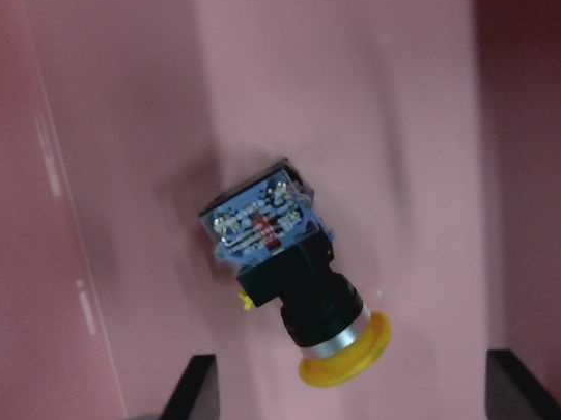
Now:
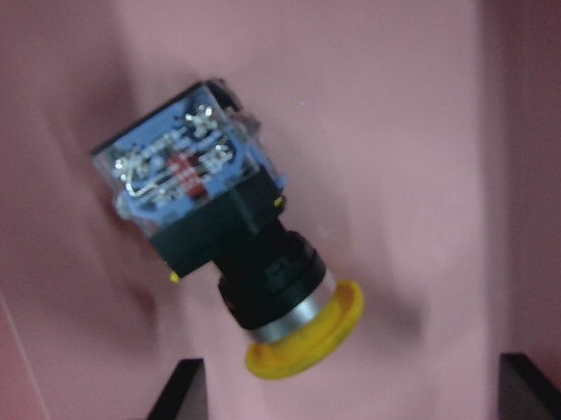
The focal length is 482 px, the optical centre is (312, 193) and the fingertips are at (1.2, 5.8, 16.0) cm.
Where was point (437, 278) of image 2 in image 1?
[448, 311]
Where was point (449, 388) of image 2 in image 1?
[457, 401]
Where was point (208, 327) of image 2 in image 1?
[264, 344]
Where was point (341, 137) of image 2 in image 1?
[375, 200]
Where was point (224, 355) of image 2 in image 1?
[276, 366]
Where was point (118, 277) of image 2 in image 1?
[195, 303]
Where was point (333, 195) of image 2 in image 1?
[367, 245]
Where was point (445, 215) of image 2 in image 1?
[454, 263]
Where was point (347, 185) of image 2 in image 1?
[379, 237]
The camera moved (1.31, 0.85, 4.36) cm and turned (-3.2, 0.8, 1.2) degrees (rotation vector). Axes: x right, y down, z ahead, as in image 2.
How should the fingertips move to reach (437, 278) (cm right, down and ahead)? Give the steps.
Match in image 1: (448, 311)
Lens distortion: small
With the camera's turn undone = (448, 311) rotated by (3.2, -0.8, -1.2) degrees = (441, 280)
Parallax in x = 441 − 437 = 4 px, too small to triangulate
Depth ≈ 15.8 cm
Right of the camera = (x − centre x) × depth / focal length = (437 − 312) × 15.8 / 482 = 4.1 cm
Down from the camera = (y − centre y) × depth / focal length = (278 − 193) × 15.8 / 482 = 2.8 cm
Offset = (right, down, depth) − fingertips = (4.1, 2.8, 15.8) − (1.2, 5.8, 16.0) = (2.9, -3.0, -0.2) cm
Would the fingertips close on that exact spot? no
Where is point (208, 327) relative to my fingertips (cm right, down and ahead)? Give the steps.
Match in image 1: (264, 344)
Lens distortion: small
With the camera's turn undone = (264, 344) rotated by (3.2, -0.8, -1.2) degrees = (261, 316)
Parallax in x = 261 − 208 = 53 px
Pixels from centre = 261 − 312 = -51 px
Depth = (focal length × move right − pixels from centre × move ahead) / parallax = (482 × 1.31 − (-51) × 4.36) / 53 = (631.42 − (-222.36)) / 53 = 853.78 / 53 = 16.1 cm
Right of the camera = (x − centre x) × depth / focal length = (208 − 312) × 16.1 / 482 = -3.5 cm
Down from the camera = (y − centre y) × depth / focal length = (327 − 193) × 16.1 / 482 = 4.5 cm
Offset = (right, down, depth) − fingertips = (-3.5, 4.5, 16.1) − (1.2, 5.8, 16.0) = (-4.7, -1.3, 0.1) cm
Would the fingertips close on that exact spot? maybe
